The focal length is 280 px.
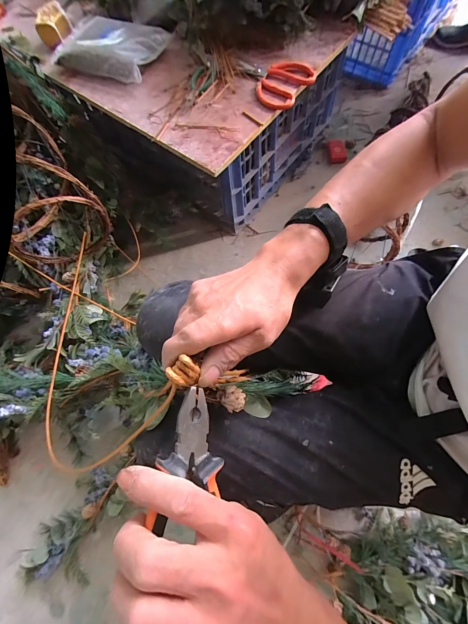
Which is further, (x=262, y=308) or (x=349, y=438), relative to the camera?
(x=349, y=438)

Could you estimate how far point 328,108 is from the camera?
1.121m

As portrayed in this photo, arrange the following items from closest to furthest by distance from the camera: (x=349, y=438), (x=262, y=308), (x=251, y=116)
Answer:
(x=262, y=308), (x=349, y=438), (x=251, y=116)

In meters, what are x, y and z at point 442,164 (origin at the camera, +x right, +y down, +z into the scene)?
(0.215, -0.153, 0.293)

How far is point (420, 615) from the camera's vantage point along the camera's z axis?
1.936 ft

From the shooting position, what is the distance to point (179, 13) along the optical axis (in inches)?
22.23

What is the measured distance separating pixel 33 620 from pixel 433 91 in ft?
6.656

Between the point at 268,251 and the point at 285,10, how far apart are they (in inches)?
22.41

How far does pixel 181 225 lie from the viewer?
95.9 cm

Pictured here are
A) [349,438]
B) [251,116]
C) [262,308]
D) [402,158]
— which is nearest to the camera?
[262,308]

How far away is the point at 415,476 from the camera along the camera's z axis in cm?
32.1

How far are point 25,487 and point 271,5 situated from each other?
4.047 feet

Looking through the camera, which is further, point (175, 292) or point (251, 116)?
point (251, 116)

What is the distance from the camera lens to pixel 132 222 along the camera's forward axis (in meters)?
0.812

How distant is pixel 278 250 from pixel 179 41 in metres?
0.602

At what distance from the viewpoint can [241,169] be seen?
0.792 metres

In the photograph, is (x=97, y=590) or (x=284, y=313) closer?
(x=284, y=313)

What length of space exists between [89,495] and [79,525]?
0.264 feet

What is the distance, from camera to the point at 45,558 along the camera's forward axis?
0.650 meters

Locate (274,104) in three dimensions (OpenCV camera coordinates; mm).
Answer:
(78, -398, 542)

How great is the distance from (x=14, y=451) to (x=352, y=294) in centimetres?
95.6

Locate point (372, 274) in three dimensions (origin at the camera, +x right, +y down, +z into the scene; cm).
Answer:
(19.8, -5.4, 40.5)

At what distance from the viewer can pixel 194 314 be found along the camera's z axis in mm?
246
